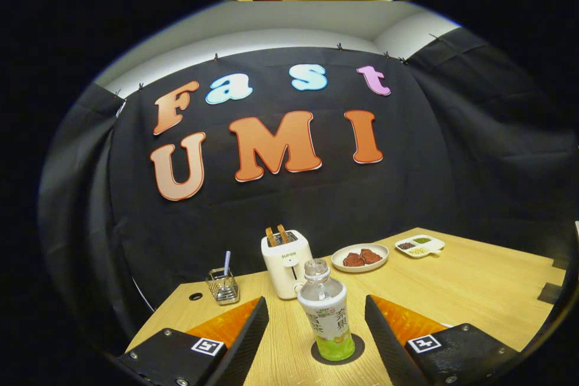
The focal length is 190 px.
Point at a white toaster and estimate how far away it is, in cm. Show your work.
Position in the image: (287, 262)
Endpoints: (268, 271), (312, 256)
Size in the image = sqrt((312 - 268)^2 + (271 - 256)^2) = 46 px
True size: about 10.8 cm
Depth = focal length * true size / size in the image = 190 * 10.8 / 46 = 44.6 cm
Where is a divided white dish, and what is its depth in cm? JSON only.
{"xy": [419, 245], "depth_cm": 56.9}
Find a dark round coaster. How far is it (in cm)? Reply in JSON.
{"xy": [359, 347], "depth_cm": 24.4}
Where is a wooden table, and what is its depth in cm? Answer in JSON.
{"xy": [464, 295], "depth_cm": 28.1}
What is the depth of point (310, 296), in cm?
17.5
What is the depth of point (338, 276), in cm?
51.7
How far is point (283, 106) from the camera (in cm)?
65.7
